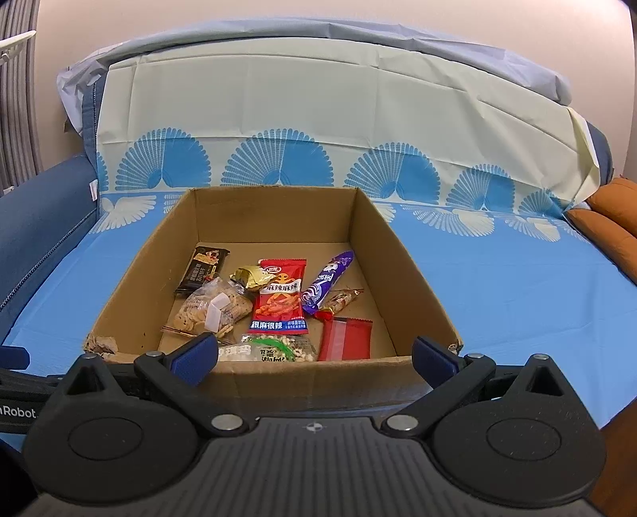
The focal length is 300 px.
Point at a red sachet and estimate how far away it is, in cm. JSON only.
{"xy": [346, 340], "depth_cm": 29.4}
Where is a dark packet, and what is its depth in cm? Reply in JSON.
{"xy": [206, 261], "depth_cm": 40.5}
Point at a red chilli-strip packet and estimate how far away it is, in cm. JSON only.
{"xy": [277, 313], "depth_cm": 31.9}
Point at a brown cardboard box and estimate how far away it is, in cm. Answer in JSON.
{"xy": [310, 223], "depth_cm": 48.6}
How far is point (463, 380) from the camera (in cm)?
7.2
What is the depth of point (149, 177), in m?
0.641
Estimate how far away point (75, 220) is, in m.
0.511
